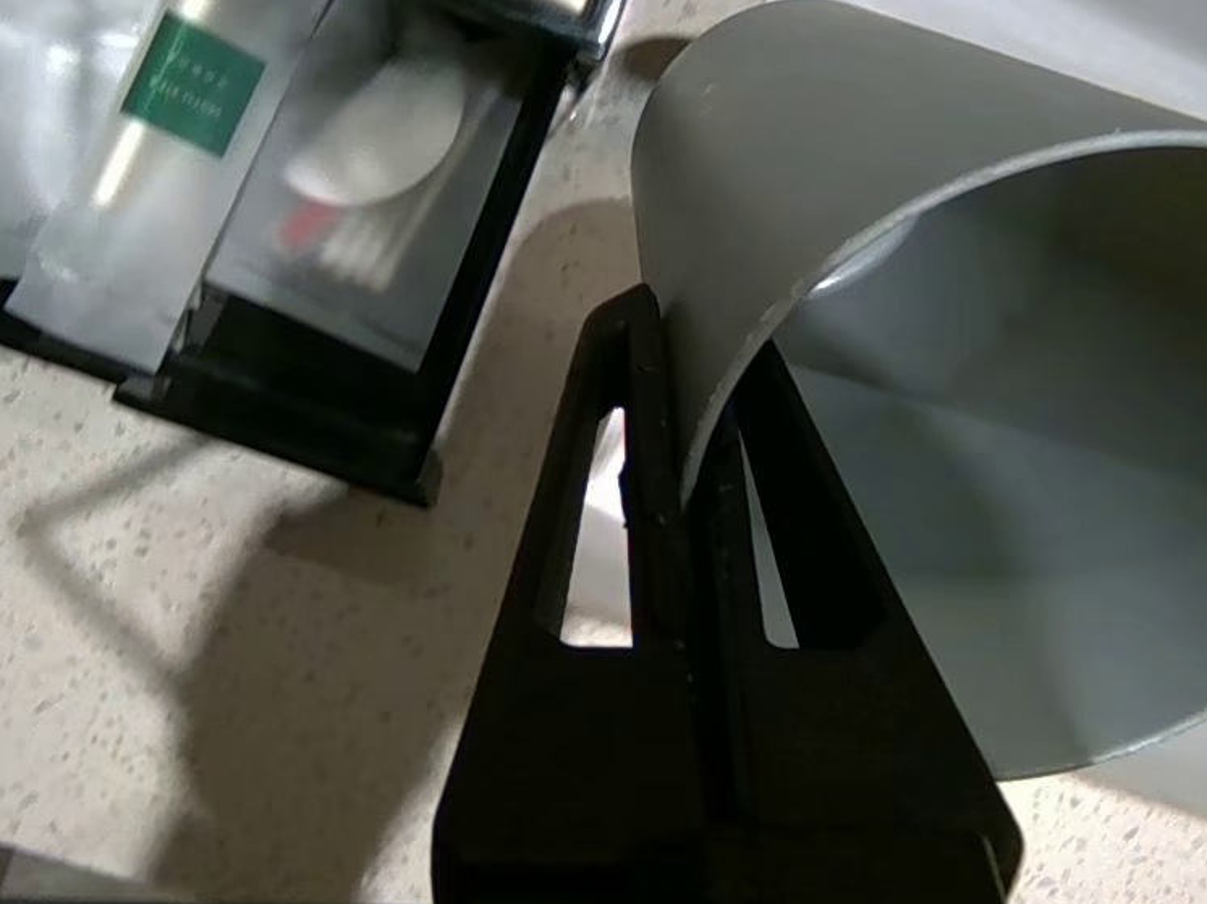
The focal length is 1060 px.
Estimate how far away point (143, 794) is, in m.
0.327
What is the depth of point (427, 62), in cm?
29.3
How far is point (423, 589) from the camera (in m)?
0.327
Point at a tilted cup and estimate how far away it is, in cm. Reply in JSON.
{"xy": [1083, 429], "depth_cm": 16.4}
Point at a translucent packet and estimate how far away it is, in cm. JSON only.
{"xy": [371, 160], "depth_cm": 29.4}
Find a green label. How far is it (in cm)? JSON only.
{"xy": [191, 84], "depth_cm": 27.3}
